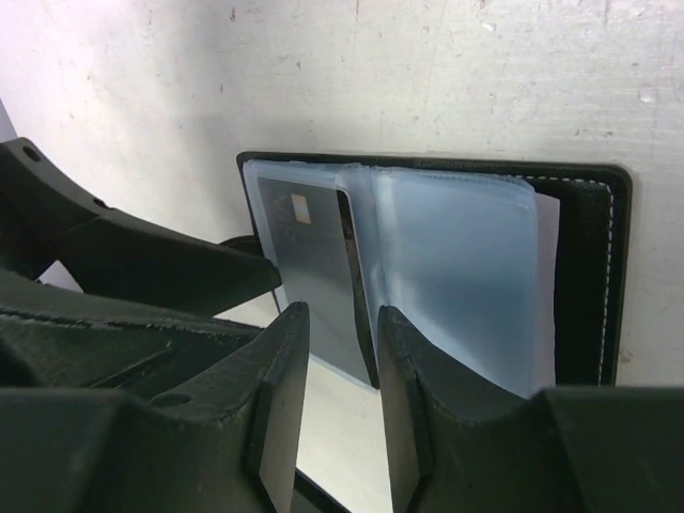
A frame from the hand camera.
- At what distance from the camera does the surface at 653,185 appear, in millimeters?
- 99 mm.
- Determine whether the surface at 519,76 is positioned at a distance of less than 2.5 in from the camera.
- No.
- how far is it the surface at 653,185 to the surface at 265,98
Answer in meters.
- 0.137 m.
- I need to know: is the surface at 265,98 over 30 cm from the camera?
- No.
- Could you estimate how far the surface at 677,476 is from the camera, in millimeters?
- 30 mm.
